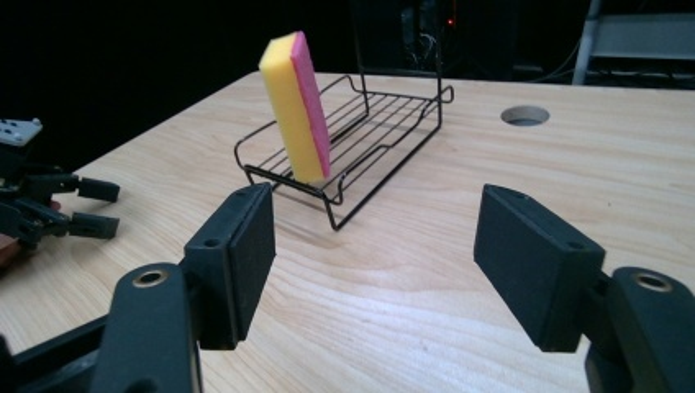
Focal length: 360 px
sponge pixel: x=295, y=105
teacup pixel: Not visible.
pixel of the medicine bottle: No medicine bottle in this image.
